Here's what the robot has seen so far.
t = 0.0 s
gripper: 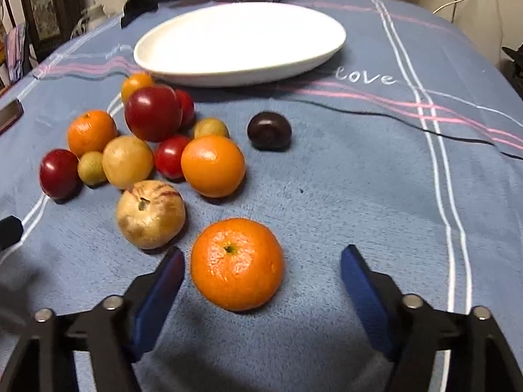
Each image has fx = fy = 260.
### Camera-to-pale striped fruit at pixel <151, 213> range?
Approximately 0.128 metres

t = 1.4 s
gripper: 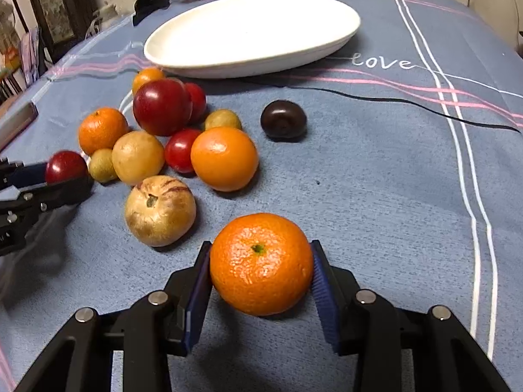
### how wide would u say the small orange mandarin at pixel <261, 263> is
Approximately 0.041 metres

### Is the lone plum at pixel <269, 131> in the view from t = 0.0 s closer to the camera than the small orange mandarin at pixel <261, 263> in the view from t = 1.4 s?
No

